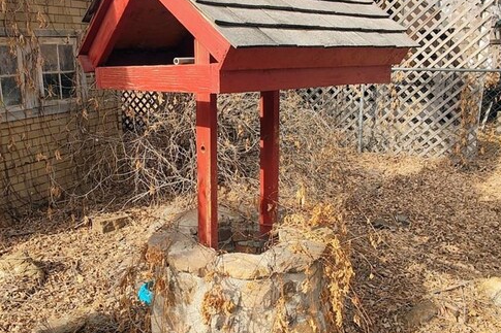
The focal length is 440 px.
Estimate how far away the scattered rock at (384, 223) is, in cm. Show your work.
Edges: (371, 222), (394, 224)
Actual size ≈ 25.9 cm
Apparent size = √((394 - 371)² + (224 - 222)²) = 23 px
Depth = focal length · actual size / apparent size = 440 · 25.9 / 23 = 495.5 cm
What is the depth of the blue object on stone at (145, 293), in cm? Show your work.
Edges: (145, 281), (145, 305)
Actual size ≈ 17.7 cm
Apparent size = 305 - 281 = 24 px
Depth = focal length · actual size / apparent size = 440 · 17.7 / 24 = 324.5 cm
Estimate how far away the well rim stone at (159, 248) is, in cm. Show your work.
Edges: (173, 229), (150, 264)
Actual size ≈ 23.8 cm
Apparent size = √((173 - 150)² + (264 - 229)²) = 42 px
Depth = focal length · actual size / apparent size = 440 · 23.8 / 42 = 249.3 cm
